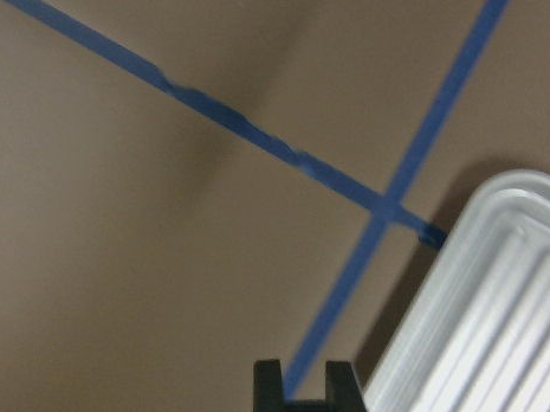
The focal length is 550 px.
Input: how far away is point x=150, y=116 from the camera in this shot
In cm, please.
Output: 28.5 centimeters.
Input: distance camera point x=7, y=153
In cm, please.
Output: 29.1 centimeters.
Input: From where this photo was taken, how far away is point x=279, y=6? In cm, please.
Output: 28.0 centimeters.
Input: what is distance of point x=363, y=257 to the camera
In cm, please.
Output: 27.8 centimeters.
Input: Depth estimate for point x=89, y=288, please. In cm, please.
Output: 28.9 centimeters.
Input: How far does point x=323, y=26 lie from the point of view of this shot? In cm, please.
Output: 27.8 centimeters.
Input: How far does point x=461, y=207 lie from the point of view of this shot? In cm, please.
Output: 27.4 centimeters.
